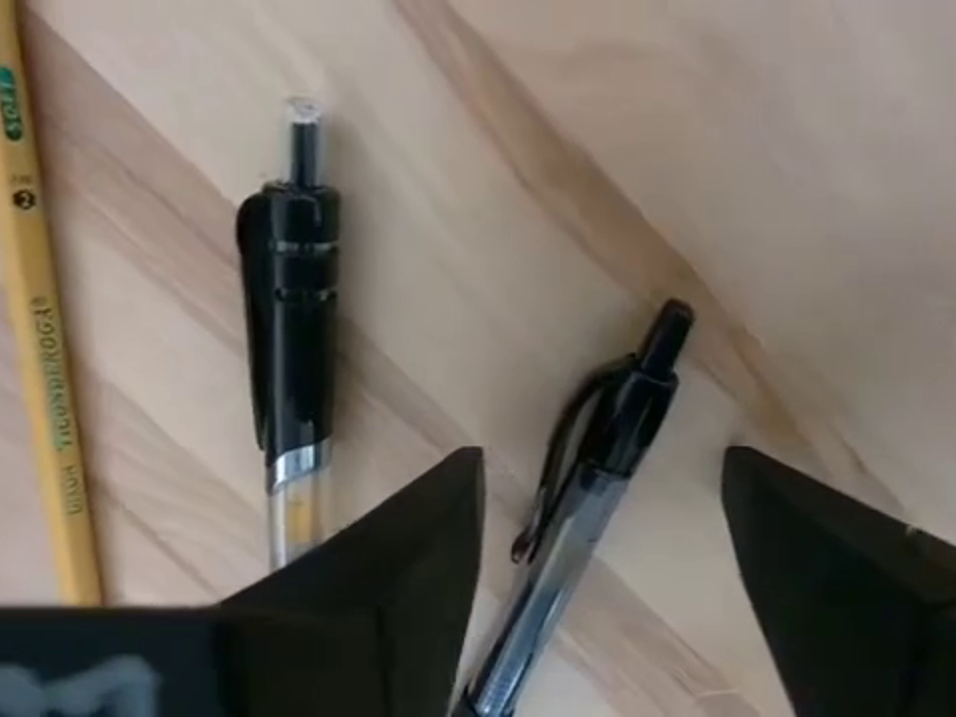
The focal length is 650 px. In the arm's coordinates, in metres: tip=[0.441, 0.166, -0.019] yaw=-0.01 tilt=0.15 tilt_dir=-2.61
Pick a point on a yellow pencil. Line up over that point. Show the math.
Yellow pencil: at (32, 299)
Spot straight below the gripper: (604, 470)
Offset right in the picture ≈ -0.072 m
Offset up in the picture ≈ 0.036 m
Picture right, in the arm's axes = (cos(yaw), sin(yaw)) = (cos(-0.01), sin(-0.01)) = (1.000, -0.010)
Picture up, in the arm's axes = (-sin(yaw), cos(yaw)) = (0.010, 1.000)
Move = offset right × picture right + offset up × picture up = -0.072 × (1.000, -0.010) + 0.036 × (0.010, 1.000) = (-0.072, 0.037) m
New position = tip + move = (0.441, 0.166) + (-0.072, 0.037) = (0.369, 0.203) m
Length of the move = √((-0.072)² + 0.037²) = 0.081 m
Already lined up (within 0.02 m)? 0.081 ≥ 0.02, so no
